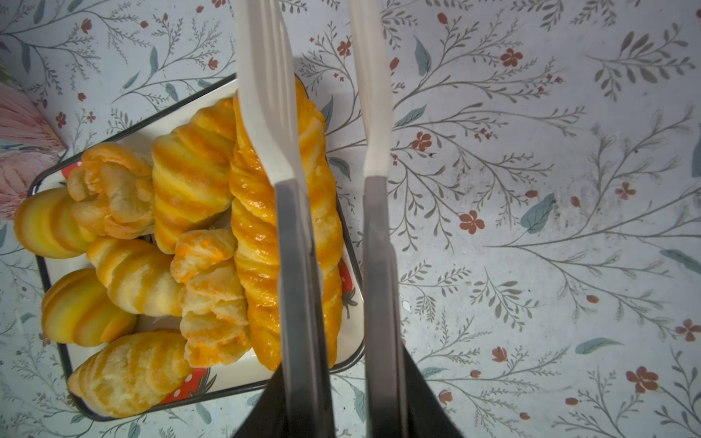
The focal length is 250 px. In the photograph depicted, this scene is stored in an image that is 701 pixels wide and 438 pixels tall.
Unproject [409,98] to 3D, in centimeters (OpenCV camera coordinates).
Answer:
(5.3, -9.3, 21.2)

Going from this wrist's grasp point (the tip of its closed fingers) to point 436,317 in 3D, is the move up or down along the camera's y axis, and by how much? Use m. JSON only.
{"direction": "down", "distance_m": 0.034}

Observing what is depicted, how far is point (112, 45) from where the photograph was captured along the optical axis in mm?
272

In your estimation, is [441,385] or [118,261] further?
[118,261]

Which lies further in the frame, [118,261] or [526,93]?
[118,261]

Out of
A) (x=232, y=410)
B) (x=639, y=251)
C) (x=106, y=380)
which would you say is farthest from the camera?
(x=232, y=410)

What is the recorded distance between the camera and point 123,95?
0.271 metres

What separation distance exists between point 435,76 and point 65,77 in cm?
41.5

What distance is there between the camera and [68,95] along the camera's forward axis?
28.6 centimetres

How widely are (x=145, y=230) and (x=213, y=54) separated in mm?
177

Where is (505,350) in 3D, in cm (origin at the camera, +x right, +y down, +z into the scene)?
(12.9, 10.6, 20.1)

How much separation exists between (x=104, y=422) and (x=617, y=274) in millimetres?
531

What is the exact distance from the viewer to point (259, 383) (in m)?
0.229

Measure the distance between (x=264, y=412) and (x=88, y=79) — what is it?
1.314 ft

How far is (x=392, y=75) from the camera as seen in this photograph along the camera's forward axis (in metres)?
0.214

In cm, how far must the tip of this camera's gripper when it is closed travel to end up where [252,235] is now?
13.1

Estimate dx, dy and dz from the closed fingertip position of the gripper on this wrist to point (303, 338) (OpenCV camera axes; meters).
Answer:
(-0.010, -0.022, -0.035)

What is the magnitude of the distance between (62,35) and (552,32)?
1.660ft

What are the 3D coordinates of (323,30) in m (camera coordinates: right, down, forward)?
(-0.023, -0.158, 0.226)

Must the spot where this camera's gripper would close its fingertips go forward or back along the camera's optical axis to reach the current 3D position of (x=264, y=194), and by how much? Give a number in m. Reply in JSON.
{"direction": "forward", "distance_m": 0.096}

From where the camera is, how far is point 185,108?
238 millimetres

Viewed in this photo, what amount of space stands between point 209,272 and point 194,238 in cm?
2.9

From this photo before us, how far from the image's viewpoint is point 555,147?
0.628 feet

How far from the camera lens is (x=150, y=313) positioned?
0.756 feet

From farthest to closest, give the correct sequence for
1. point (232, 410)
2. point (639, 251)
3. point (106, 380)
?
1. point (232, 410)
2. point (106, 380)
3. point (639, 251)

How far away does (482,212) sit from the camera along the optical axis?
0.663 feet

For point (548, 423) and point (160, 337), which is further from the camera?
point (160, 337)
